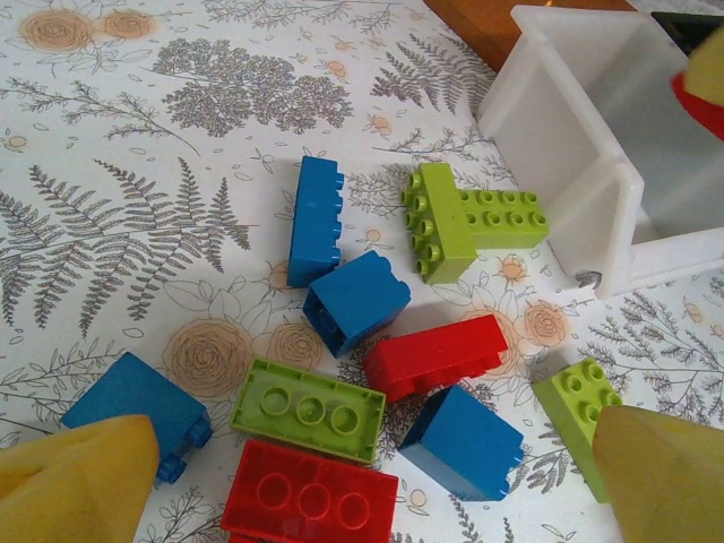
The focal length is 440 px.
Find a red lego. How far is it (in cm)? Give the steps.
Location: (408, 364)
Endpoints: (368, 377), (503, 336)
Apparent size = √((503 − 368)² + (377 − 336)²) = 141 px
Physical size ≈ 6.9 cm
Depth = focal length × physical size / apparent size = 440 × 6.9 / 141 = 21.5 cm
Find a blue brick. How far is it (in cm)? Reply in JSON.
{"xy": [358, 299], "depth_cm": 20.5}
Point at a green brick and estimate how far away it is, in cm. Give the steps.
Location: (295, 406)
Endpoints: (242, 392), (379, 428)
Apparent size = √((379 − 242)² + (428 − 392)²) = 142 px
Physical size ≈ 6.3 cm
Depth = focal length × physical size / apparent size = 440 × 6.3 / 142 = 19.5 cm
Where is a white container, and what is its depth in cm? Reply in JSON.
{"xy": [594, 135], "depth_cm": 23.8}
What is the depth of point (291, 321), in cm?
22.5
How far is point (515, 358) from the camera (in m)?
0.25
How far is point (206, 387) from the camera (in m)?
0.20
